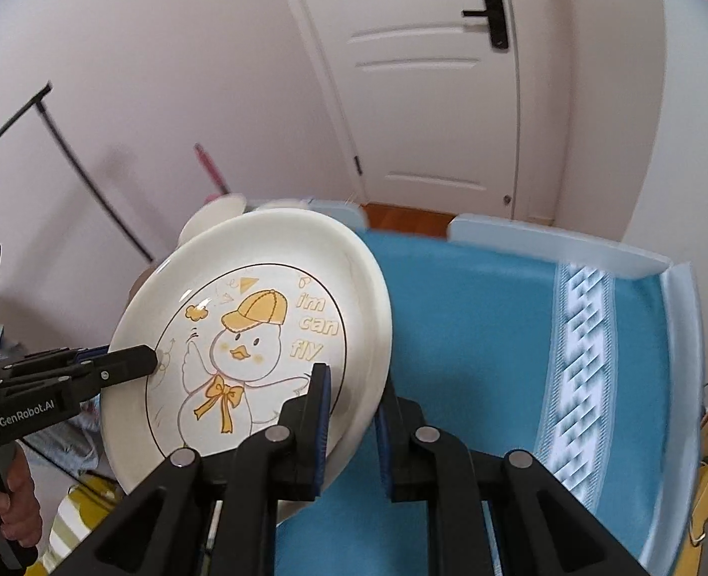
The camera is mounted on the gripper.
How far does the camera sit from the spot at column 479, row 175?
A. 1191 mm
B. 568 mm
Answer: A. 1191 mm
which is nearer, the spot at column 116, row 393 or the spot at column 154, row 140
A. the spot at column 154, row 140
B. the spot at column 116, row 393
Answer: B. the spot at column 116, row 393
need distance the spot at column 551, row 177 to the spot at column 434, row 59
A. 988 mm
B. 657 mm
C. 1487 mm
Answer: B. 657 mm
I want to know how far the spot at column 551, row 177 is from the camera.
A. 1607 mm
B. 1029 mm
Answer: B. 1029 mm
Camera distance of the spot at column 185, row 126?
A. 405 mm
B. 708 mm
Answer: B. 708 mm
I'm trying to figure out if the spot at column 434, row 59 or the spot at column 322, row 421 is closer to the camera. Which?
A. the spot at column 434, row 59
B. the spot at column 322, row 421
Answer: B. the spot at column 322, row 421
